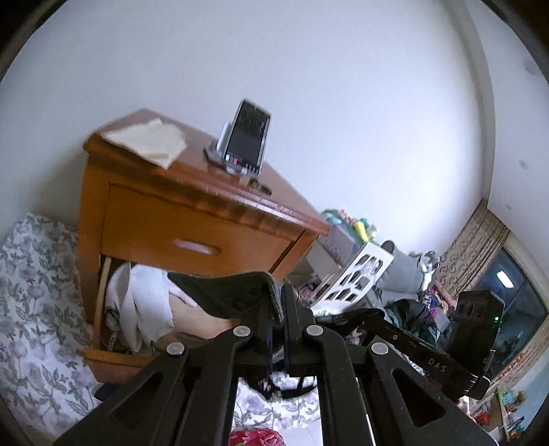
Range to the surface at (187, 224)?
0.338 m
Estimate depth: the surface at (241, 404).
0.445 m
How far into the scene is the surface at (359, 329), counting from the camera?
0.202 m
